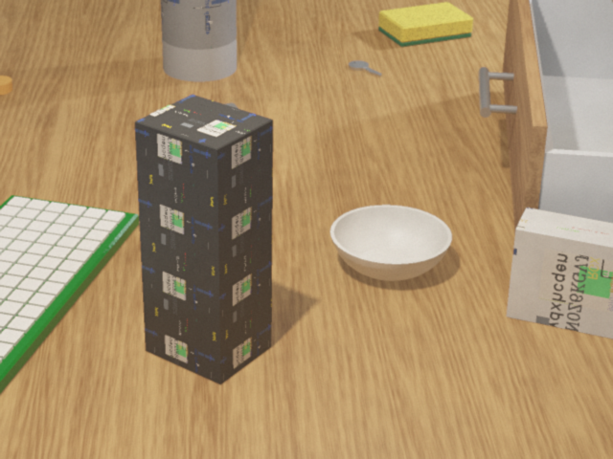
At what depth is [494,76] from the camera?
1.337 metres

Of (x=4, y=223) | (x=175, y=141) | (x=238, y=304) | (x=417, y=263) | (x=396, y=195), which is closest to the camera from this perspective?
(x=175, y=141)

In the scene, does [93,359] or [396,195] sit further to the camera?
[396,195]

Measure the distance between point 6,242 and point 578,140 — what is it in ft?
1.952

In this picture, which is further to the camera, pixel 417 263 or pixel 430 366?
pixel 417 263

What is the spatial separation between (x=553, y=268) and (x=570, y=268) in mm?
14

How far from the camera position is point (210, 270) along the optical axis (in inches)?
37.80

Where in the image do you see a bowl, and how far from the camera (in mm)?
(391, 241), 1193 mm

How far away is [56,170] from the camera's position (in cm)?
132.3

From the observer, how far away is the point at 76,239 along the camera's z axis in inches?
45.87

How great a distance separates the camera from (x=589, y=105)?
1.444 meters

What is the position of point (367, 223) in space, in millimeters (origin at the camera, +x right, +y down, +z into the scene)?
(55, -6, 1193)

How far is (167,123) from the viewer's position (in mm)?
943

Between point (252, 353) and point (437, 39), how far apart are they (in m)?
0.749

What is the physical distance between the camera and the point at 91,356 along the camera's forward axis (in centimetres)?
103.6

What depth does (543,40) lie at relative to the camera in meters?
1.498

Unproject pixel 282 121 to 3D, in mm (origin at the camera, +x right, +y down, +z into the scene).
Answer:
(-27, -118, 1440)

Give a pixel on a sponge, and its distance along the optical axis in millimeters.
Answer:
(425, 24), 1647 millimeters

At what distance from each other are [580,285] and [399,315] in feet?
0.495
